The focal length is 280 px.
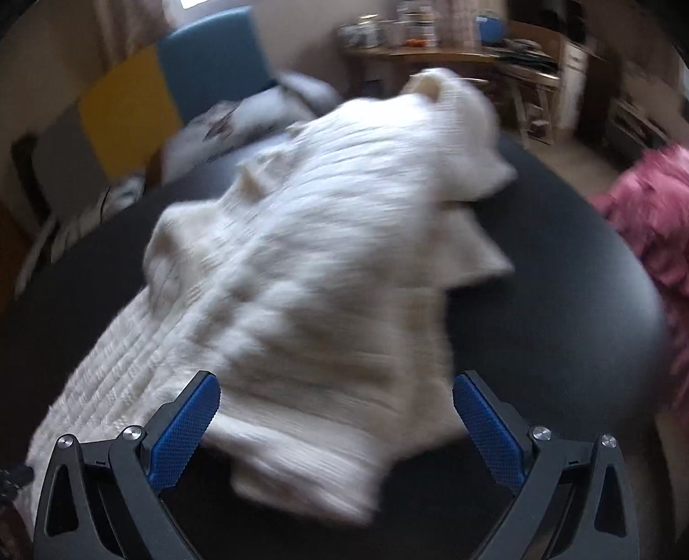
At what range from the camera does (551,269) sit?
0.197 meters

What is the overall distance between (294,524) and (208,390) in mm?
102

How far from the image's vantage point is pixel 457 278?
198 mm

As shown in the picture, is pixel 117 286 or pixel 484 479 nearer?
pixel 484 479

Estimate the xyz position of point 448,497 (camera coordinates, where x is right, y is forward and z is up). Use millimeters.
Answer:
(61, 116, -122)

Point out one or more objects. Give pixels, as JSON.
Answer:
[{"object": "crumpled pink cloth", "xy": [660, 225]}, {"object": "sweater", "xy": [322, 262]}]

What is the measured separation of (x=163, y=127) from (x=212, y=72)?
0.279 meters

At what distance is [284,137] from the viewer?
0.414m

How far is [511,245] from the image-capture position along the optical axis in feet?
0.711

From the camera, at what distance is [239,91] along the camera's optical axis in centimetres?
83.1

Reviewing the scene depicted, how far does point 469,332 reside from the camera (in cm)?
17.9

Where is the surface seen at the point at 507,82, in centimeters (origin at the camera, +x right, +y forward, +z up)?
(88.0, 104.0, 106.6)

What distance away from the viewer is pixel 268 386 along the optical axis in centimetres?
13.1

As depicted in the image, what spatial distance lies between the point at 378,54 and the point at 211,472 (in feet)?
4.035

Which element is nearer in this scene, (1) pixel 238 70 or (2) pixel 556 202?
(2) pixel 556 202

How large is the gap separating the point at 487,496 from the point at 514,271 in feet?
0.553

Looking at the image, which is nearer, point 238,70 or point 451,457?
point 451,457

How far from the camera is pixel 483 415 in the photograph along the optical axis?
0.083m
